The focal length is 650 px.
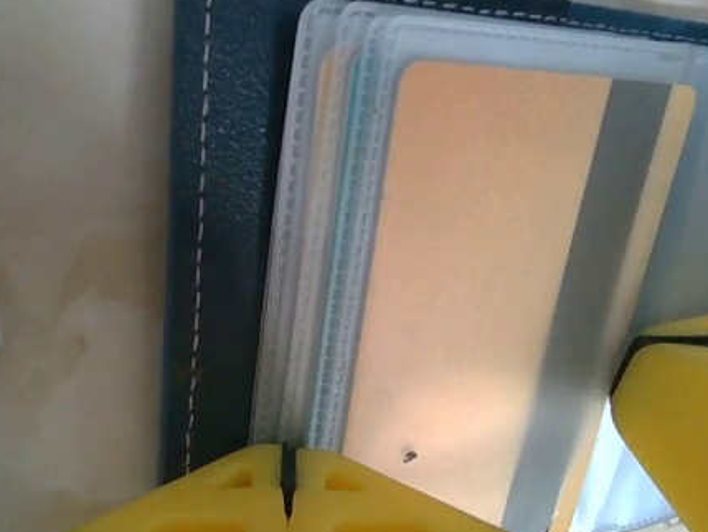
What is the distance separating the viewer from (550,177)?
9.9 cm

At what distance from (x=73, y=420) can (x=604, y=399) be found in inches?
3.56

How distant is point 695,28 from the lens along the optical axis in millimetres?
119

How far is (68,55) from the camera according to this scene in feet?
0.226

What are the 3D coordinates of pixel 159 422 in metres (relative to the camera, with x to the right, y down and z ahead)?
(-0.027, 0.022, 0.089)

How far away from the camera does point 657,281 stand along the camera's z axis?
0.120m

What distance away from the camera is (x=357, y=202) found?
0.085 meters

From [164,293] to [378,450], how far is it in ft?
0.133

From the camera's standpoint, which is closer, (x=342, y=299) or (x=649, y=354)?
(x=342, y=299)

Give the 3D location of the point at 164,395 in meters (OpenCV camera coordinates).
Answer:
(-0.025, 0.017, 0.085)

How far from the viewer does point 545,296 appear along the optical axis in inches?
4.17

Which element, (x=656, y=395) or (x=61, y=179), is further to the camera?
(x=656, y=395)

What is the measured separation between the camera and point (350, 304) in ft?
0.292

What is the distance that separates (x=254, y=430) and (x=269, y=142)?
0.040 m

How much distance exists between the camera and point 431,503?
0.076 meters

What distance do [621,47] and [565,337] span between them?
1.82 inches
